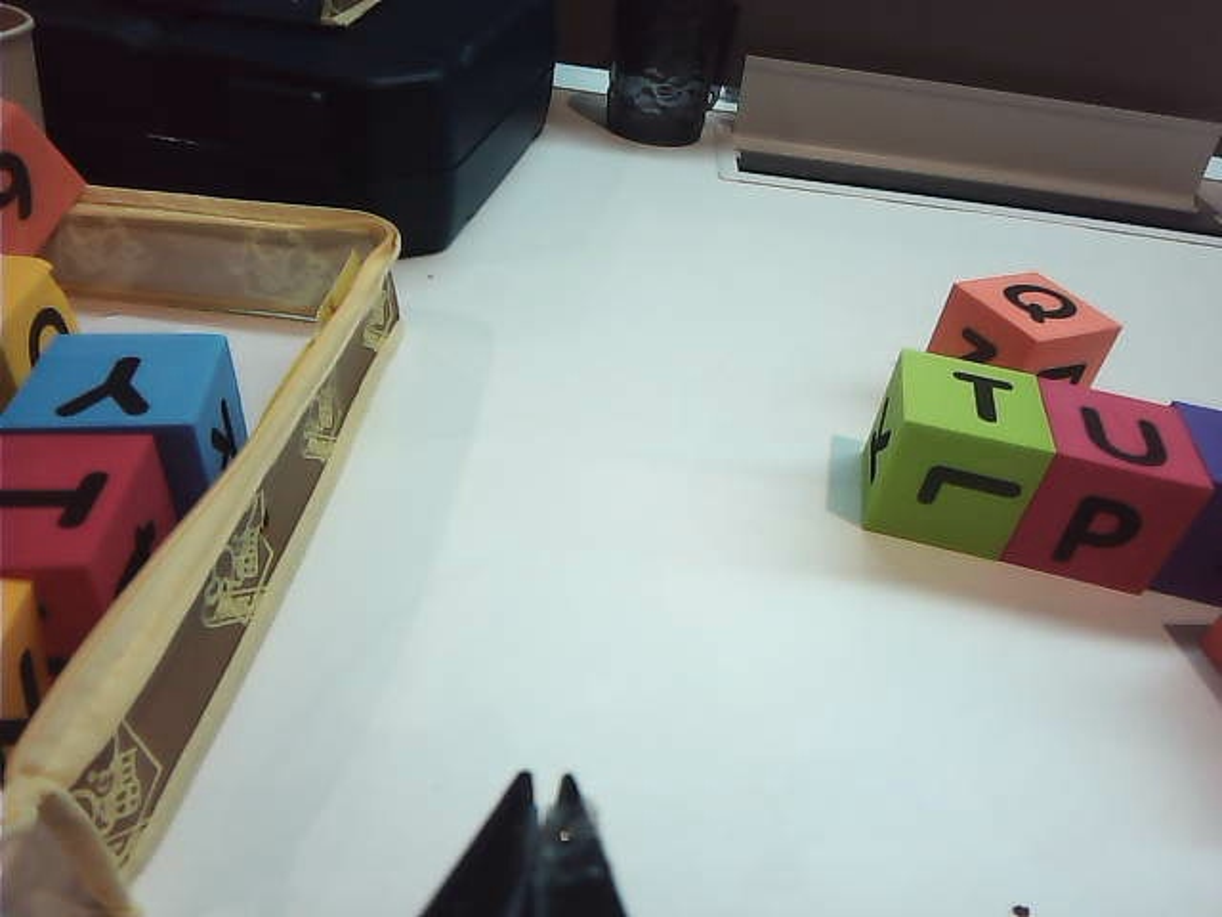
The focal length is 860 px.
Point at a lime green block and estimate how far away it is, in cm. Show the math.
Pixel: (957, 457)
Opposite edges: (937, 543), (980, 363)
Size in the image = √((980 − 937)² + (543 − 363)²) = 185 px
True size ≈ 6.9 cm
Distance from the camera = focal length × true size / size in the image = 860 × 6.9 / 185 = 32.1 cm
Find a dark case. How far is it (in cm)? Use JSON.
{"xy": [401, 113], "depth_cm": 40.1}
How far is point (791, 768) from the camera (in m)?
0.237
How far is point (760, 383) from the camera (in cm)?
39.1
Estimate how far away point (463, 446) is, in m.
0.330
